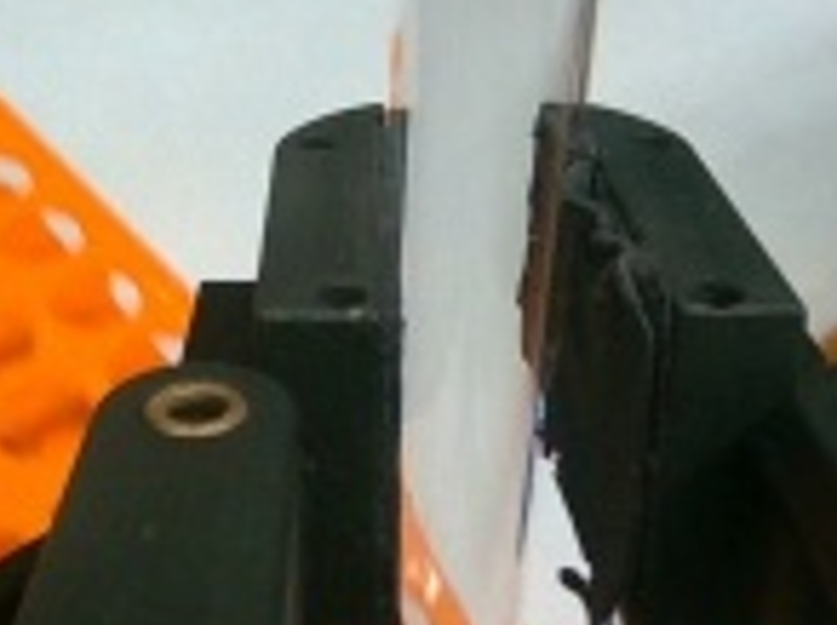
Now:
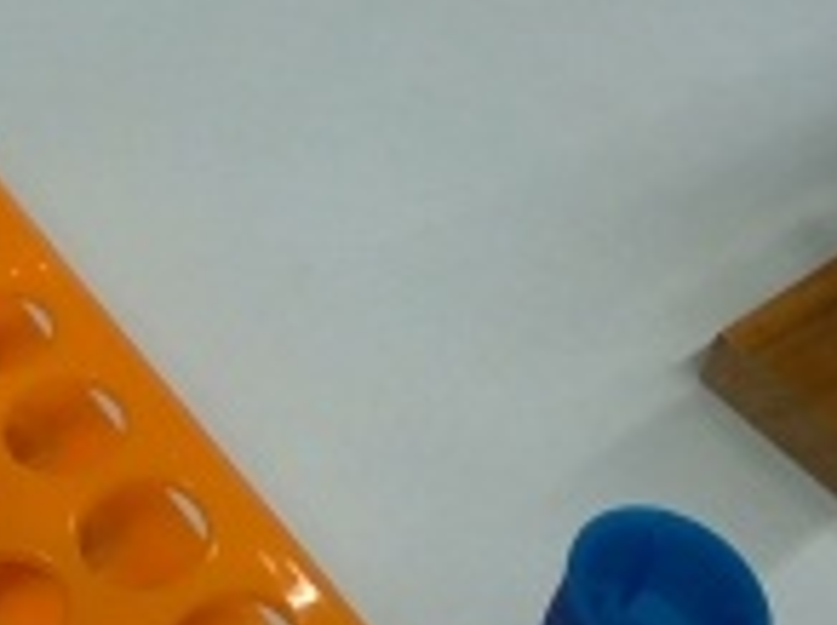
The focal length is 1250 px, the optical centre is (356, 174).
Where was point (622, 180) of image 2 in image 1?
hidden
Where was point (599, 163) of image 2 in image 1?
hidden
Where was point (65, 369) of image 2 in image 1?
hidden
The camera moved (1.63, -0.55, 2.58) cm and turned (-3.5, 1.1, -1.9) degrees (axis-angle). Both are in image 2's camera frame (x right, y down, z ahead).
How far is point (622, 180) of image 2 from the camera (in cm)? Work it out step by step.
Same point in image 1: hidden, so can't triangulate
Estimated depth ≈ 33.0 cm
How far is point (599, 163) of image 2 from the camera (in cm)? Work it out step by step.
Same point in image 1: hidden, so can't triangulate
Estimated depth ≈ 33.4 cm
